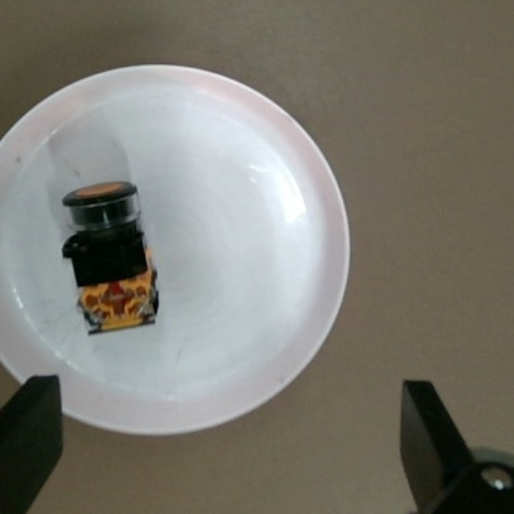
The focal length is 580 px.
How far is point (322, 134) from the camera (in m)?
0.30
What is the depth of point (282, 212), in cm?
29.2
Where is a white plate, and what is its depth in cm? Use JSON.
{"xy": [243, 207], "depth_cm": 29.0}
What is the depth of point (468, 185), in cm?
31.2
